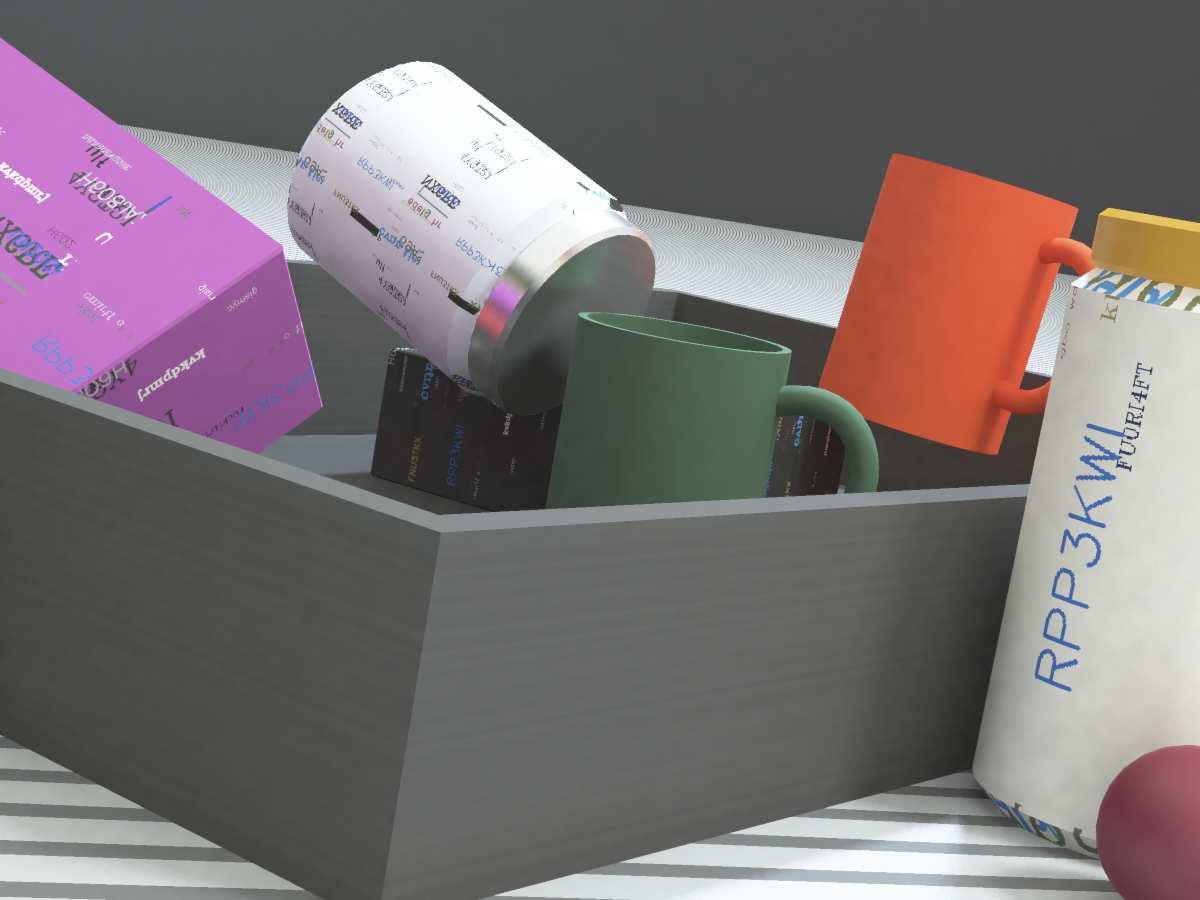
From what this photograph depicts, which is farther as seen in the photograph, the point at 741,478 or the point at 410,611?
the point at 741,478

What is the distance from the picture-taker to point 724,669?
0.469 meters

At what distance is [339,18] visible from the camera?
13.287 ft

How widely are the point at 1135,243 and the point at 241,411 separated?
23.6cm

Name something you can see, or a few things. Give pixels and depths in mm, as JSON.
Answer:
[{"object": "mug", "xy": [950, 304], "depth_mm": 845}]

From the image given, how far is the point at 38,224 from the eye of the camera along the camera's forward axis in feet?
1.854

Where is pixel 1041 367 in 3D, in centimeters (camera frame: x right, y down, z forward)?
(40.8, -7.6, 198.7)

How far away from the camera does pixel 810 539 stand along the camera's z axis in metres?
0.484

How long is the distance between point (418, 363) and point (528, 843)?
0.411 m

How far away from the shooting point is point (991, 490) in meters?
0.563

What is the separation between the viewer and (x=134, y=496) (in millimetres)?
439

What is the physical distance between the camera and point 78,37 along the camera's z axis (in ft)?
12.779

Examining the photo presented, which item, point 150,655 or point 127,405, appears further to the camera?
point 127,405

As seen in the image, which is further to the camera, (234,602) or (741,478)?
(741,478)

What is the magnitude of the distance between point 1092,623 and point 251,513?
20.7 cm

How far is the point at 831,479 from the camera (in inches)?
35.53

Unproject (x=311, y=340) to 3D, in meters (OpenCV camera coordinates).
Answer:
(-0.120, -0.045, 0.893)

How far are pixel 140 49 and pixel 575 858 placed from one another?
3.685 meters
